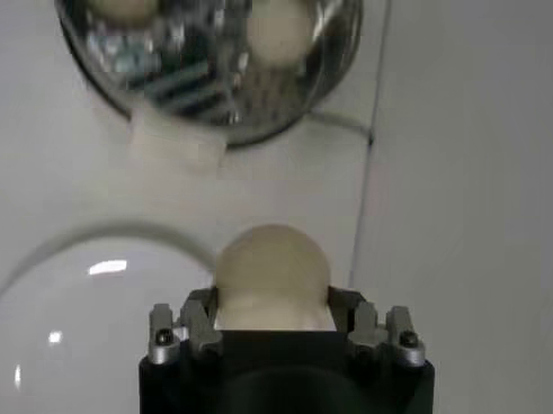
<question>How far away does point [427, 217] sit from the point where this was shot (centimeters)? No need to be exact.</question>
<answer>48cm.</answer>
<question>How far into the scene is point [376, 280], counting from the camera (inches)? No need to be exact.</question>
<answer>21in.</answer>
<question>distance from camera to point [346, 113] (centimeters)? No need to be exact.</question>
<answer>64cm.</answer>
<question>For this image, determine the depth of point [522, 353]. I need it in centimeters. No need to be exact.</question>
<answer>33cm.</answer>
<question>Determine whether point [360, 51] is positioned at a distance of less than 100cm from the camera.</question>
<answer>Yes.</answer>
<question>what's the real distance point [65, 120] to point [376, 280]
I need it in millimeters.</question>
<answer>486mm.</answer>
